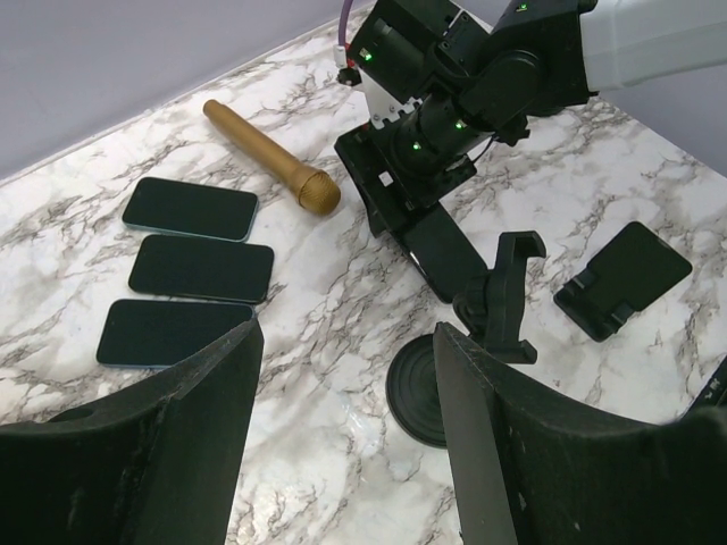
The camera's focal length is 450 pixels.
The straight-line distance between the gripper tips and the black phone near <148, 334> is 14 in.
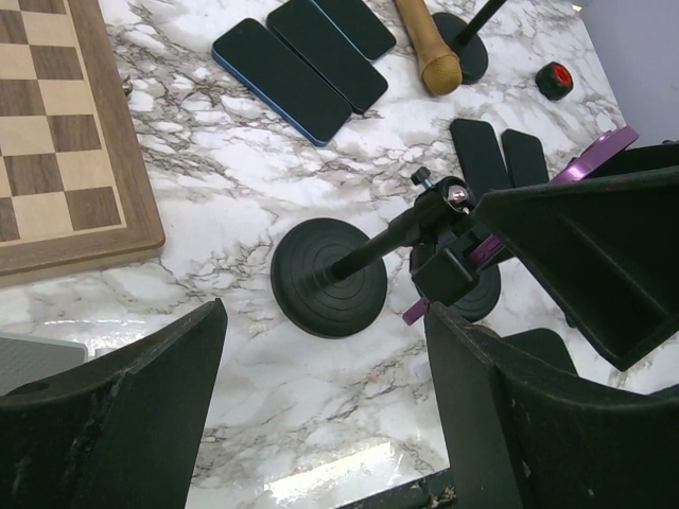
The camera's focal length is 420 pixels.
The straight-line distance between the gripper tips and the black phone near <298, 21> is 17 in.
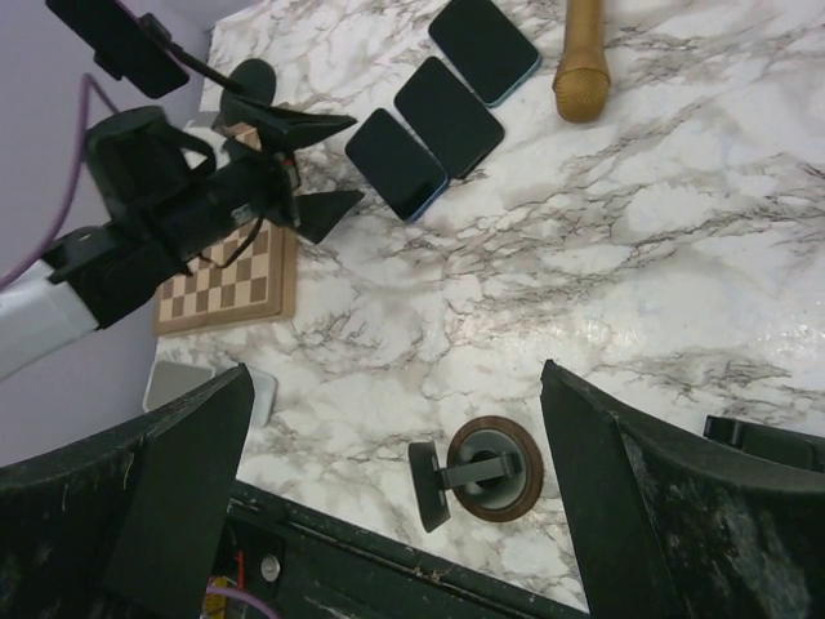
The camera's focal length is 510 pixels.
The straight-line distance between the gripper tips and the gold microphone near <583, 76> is 15 in.
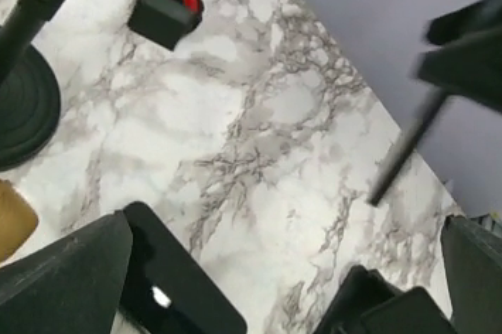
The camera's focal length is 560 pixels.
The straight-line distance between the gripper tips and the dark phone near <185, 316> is 12 in.
